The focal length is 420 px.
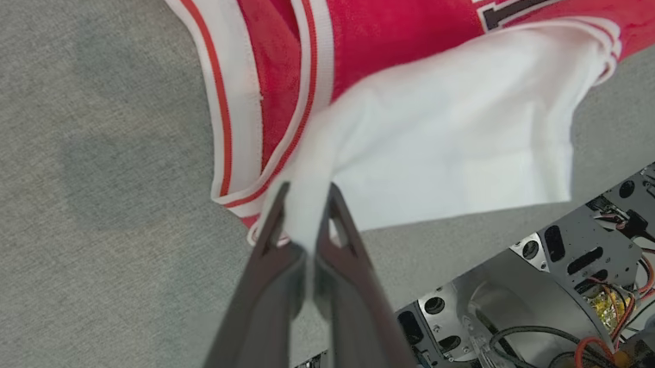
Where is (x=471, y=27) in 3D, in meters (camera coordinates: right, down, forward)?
(0.066, -0.072, 0.193)

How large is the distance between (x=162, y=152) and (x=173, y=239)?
0.045 metres

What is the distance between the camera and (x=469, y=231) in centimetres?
26.4

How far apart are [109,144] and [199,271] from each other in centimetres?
7.8

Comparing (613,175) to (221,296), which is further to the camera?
(613,175)

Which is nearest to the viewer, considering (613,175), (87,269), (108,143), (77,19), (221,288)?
(77,19)

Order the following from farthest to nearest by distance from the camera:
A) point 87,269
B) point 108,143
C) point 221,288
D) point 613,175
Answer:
point 613,175, point 221,288, point 87,269, point 108,143

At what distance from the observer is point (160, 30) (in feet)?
0.532

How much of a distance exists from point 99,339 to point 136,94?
13.3 cm

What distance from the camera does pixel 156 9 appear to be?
159 mm

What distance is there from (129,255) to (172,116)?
7.3 centimetres

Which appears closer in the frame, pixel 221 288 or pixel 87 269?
pixel 87 269

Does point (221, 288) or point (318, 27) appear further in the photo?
point (221, 288)

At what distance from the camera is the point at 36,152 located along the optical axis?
166mm

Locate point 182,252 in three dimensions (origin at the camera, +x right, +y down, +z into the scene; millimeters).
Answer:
(-72, 34, 205)

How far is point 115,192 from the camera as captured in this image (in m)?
0.182

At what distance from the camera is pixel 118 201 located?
0.184m

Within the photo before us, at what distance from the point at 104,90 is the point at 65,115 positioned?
19 mm

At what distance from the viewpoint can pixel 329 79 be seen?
0.598 ft

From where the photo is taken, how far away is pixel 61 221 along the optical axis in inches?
7.09

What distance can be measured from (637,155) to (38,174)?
0.347 m

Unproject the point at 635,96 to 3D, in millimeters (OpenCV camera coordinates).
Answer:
(185, -53, 259)

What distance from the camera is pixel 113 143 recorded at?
0.569ft
